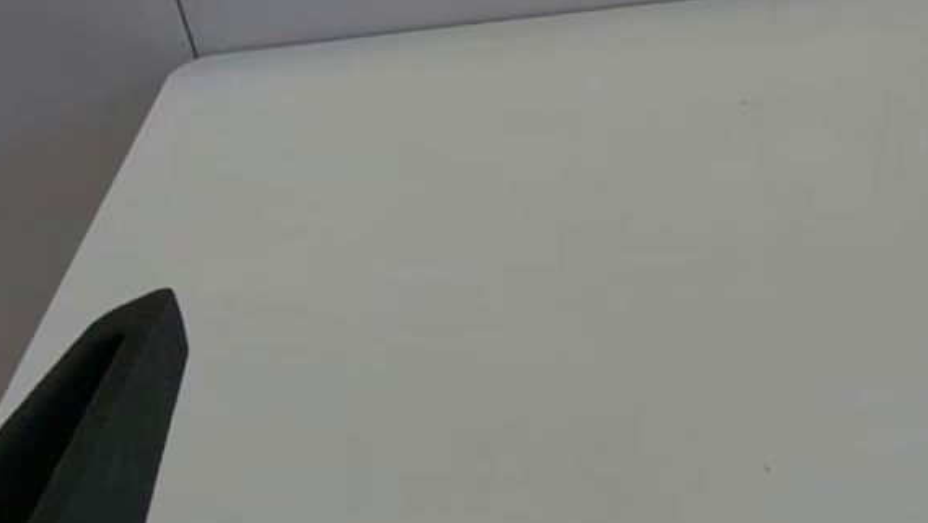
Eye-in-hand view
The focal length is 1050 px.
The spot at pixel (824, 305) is 0 inches above the tabletop.
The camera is 11 inches above the tabletop.
